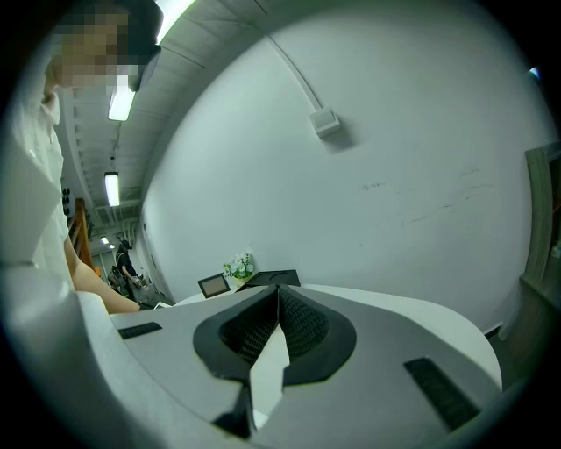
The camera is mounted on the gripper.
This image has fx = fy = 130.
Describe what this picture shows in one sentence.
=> A fisheye view from a gripper shows its dark jaws in front of a white surface, with a plain white wall, a small bunch of flowers and a dark frame behind, and a person with a blurred face close by on the left.
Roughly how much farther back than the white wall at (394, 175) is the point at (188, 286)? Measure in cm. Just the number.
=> 91.4
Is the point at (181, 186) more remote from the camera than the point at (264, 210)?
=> Yep
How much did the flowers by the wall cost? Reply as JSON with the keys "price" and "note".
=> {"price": null, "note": "The price of the flowers can't be told from the photo."}
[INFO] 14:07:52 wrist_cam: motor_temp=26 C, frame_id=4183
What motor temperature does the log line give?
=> The log line gives a motor temperature of 26 C.
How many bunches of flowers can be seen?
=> There is one bunch of flowers.
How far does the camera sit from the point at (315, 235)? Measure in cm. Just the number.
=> 48.6
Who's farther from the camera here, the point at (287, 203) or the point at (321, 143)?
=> point at (287, 203)
